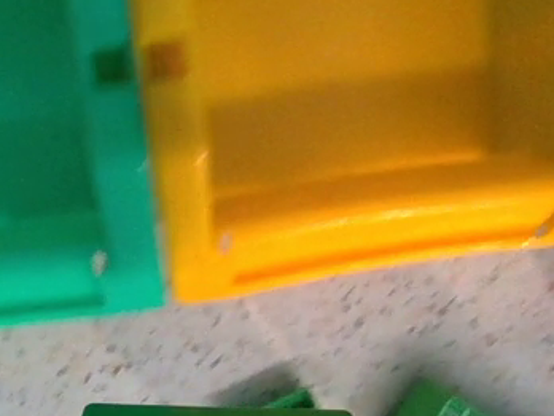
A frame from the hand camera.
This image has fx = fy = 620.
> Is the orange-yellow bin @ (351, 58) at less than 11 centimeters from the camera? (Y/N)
N.
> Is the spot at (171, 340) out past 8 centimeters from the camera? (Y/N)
Y.
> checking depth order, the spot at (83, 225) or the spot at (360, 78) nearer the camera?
spot at (83, 225)
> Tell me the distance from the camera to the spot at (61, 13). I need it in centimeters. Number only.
17.3
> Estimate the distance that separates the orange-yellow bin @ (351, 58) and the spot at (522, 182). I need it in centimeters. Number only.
6.3
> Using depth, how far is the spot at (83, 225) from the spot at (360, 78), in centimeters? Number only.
9.5
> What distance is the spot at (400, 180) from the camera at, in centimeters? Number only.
16.7
